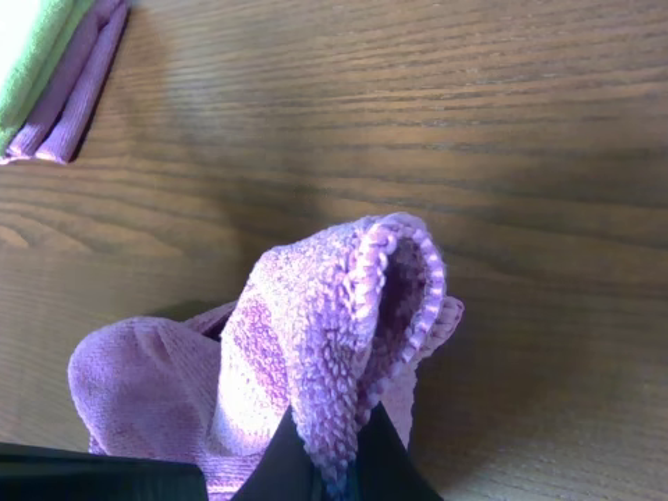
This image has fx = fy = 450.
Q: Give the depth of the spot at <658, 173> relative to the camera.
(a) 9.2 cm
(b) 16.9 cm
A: (b)
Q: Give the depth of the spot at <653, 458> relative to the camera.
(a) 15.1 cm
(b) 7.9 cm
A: (a)
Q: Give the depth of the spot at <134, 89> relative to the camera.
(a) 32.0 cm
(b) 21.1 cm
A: (a)
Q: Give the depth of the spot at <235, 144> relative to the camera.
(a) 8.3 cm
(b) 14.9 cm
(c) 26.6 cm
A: (c)
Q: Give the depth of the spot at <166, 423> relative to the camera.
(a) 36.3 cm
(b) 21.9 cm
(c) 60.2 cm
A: (b)
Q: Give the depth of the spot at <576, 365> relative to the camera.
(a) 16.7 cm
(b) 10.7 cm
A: (a)
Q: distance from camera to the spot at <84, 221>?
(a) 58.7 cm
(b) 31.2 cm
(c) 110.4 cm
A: (b)
